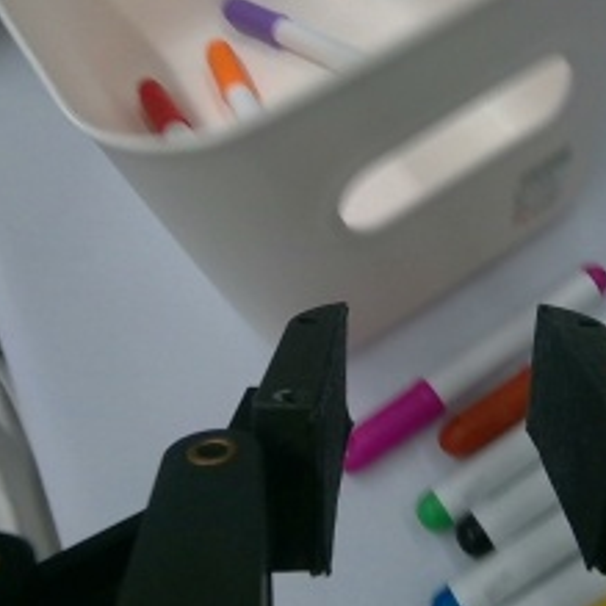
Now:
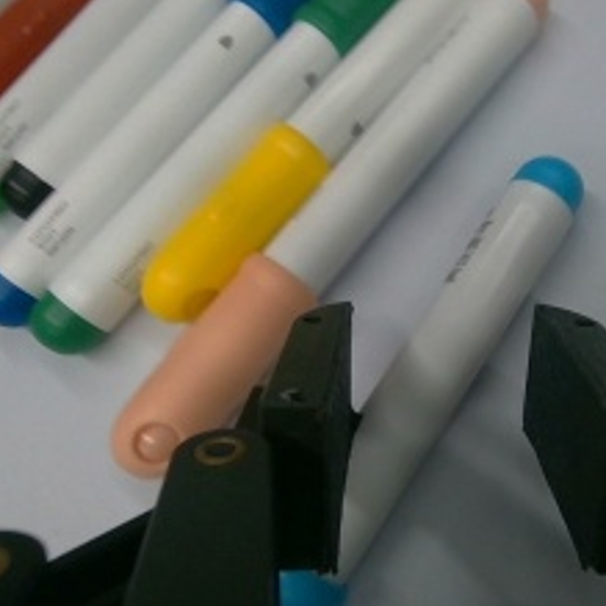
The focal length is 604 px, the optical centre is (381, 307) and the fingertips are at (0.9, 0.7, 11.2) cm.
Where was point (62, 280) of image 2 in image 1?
out of view
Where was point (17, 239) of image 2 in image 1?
[470, 580]
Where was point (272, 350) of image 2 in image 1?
out of view
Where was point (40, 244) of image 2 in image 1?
[486, 594]
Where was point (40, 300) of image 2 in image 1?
out of view
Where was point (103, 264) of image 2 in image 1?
out of view
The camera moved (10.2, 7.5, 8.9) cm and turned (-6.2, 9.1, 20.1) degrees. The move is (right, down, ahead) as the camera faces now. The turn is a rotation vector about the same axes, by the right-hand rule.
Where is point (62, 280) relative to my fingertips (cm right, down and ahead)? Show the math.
Match in image 1: out of view, so can't triangulate
Estimated depth: about 12.5 cm
Right of the camera = (x - centre x) * depth / focal length = (62 - 381) * 12.5 / 604 = -6.6 cm
Down from the camera = (y - centre y) * depth / focal length = (280 - 307) * 12.5 / 604 = -0.6 cm
Offset = (right, down, depth) - fingertips = (-6.6, -0.6, 12.5) - (0.9, 0.7, 11.2) = (-7.5, -1.3, 1.3) cm
Between the fingers? no
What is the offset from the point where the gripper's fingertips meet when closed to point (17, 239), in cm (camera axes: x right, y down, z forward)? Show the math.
Match in image 1: (470, 580)
Lens distortion: small
Corrected for the turn = (470, 580) rotated by (6.2, -9.1, -20.1) degrees = (446, 473)
Shift in x = 446 - 17 = 429 px
Pixels from centre = 446 - 381 = 65 px
Depth = (focal length * move right - pixels from centre * move ahead) / shift = (604 * 10.2 - 65 * 8.9) / 429 = (6160.8 - 578.5) / 429 = 5582.3 / 429 = 13.0 cm
Right of the camera = (x - centre x) * depth / focal length = (17 - 381) * 13.0 / 604 = -7.8 cm
Down from the camera = (y - centre y) * depth / focal length = (239 - 307) * 13.0 / 604 = -1.5 cm
Offset = (right, down, depth) - fingertips = (-7.8, -1.5, 13.0) - (0.9, 0.7, 11.2) = (-8.7, -2.2, 1.8) cm
Between the fingers? no
